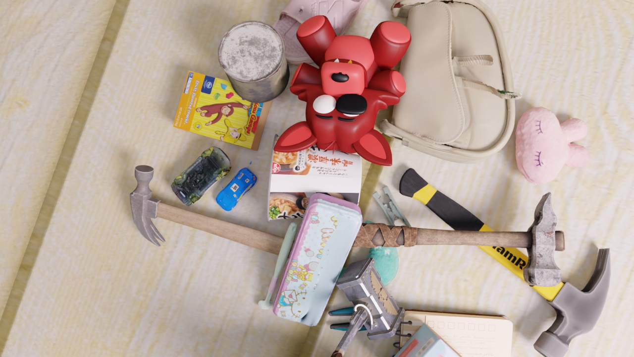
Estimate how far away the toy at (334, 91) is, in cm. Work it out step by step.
Edge pixels: (390, 20), (365, 159)
Physical span across the view ≈ 18.8 cm
Span in pixels = sqrt((390 - 365)^2 + (159 - 20)^2) = 141 px
Focal length ≈ 450 px
Distance = focal length * physical span / span in pixels = 450 * 18.8 / 141 = 60.0 cm
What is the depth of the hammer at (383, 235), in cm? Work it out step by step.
Edge pixels: (353, 245), (553, 212)
Physical span across the view ≈ 27.8 cm
Span in pixels = sqrt((553 - 353)^2 + (245 - 212)^2) = 203 px
Distance = focal length * physical span / span in pixels = 450 * 27.8 / 203 = 61.6 cm
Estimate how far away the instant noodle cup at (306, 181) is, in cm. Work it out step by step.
Edge pixels: (268, 184), (361, 184)
Physical span across the view ≈ 13.2 cm
Span in pixels = 361 - 268 = 93 px
Distance = focal length * physical span / span in pixels = 450 * 13.2 / 93 = 63.9 cm
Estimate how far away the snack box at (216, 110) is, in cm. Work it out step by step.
Edge pixels: (180, 97), (265, 122)
Physical span across the view ≈ 13.5 cm
Span in pixels = sqrt((265 - 180)^2 + (122 - 97)^2) = 89 px
Distance = focal length * physical span / span in pixels = 450 * 13.5 / 89 = 68.3 cm
